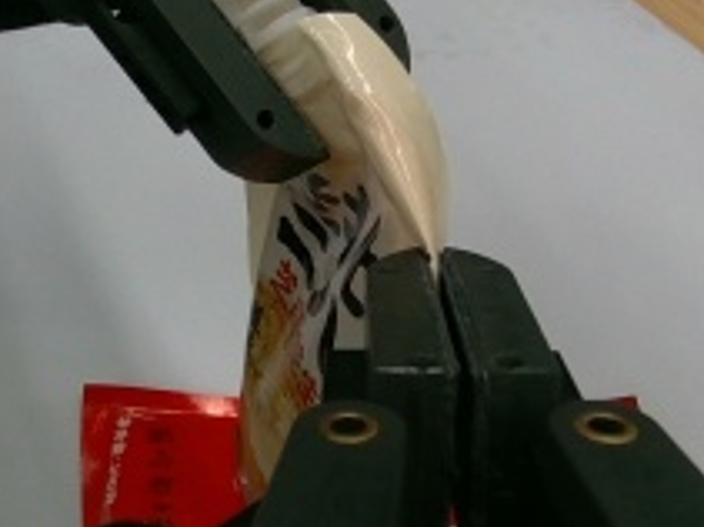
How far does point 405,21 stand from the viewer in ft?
1.619

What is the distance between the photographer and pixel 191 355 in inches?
12.61

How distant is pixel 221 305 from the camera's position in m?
0.339

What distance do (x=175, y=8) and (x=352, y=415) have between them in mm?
74

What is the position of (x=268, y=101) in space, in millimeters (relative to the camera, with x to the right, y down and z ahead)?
(-13, -26, 118)

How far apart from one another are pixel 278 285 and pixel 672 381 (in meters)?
0.233

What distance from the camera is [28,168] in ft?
1.282

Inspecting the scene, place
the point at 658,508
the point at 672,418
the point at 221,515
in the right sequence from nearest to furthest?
the point at 658,508 < the point at 221,515 < the point at 672,418

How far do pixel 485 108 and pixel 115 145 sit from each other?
0.710 feet

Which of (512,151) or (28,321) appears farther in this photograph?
(512,151)

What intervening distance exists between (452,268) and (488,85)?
374 mm

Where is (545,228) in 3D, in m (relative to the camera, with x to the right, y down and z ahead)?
(0.101, -0.018, 0.376)

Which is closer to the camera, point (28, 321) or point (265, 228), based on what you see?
point (265, 228)

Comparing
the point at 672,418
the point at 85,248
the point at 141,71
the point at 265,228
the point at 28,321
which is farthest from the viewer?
the point at 85,248

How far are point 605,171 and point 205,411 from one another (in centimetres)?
25.6

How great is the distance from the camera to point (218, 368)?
0.317 m

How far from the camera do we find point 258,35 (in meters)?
0.119

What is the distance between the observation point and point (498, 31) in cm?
48.9

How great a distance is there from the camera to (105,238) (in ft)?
1.186

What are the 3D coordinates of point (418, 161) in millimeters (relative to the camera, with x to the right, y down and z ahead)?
(9, -14, 102)

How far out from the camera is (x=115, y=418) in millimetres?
284

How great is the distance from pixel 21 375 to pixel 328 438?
0.924 ft
